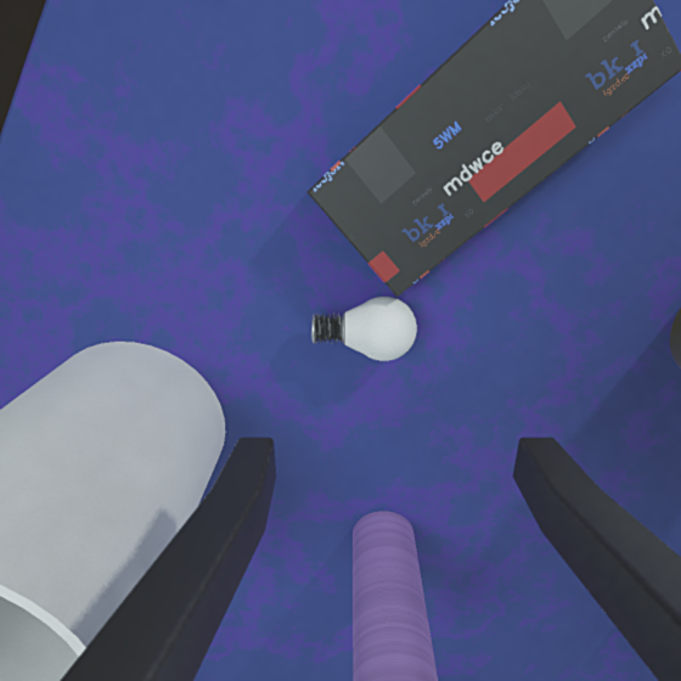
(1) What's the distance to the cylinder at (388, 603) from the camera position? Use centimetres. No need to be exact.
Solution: 17 cm
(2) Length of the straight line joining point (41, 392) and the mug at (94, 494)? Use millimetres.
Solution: 50 mm
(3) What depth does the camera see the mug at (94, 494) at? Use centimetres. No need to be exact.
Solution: 12 cm
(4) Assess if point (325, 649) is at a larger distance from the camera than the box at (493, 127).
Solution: Yes
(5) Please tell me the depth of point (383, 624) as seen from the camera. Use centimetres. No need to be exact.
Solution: 16 cm
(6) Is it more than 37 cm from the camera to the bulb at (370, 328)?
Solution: No
